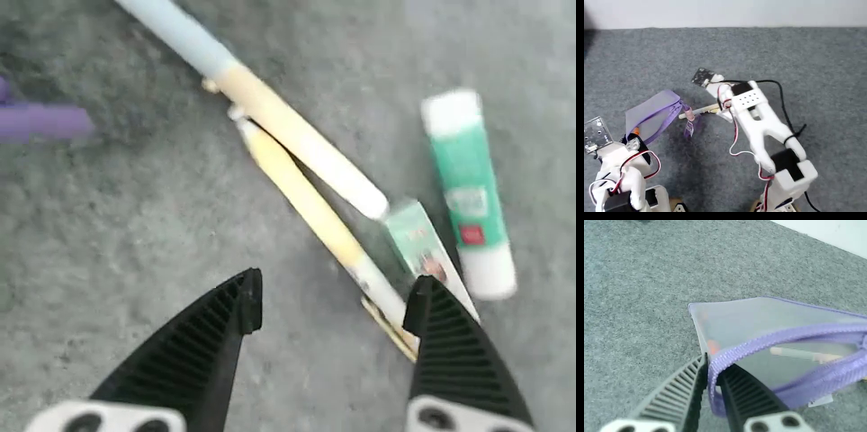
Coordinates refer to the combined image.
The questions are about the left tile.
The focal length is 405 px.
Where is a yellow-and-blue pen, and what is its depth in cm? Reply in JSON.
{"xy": [271, 108], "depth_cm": 14.9}
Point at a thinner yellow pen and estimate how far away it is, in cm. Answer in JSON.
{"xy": [306, 202], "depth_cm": 16.0}
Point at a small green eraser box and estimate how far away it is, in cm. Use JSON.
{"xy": [415, 241], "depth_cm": 16.3}
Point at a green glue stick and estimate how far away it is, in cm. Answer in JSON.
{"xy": [467, 194], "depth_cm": 16.1}
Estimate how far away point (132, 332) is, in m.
0.163
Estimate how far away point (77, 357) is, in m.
0.161
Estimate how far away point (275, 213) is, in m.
0.166
